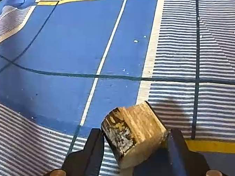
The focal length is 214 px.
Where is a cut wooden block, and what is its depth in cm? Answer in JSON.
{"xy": [135, 135], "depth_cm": 10.2}
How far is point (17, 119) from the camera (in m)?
0.141
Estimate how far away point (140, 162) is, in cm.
11.5
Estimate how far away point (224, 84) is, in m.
0.138
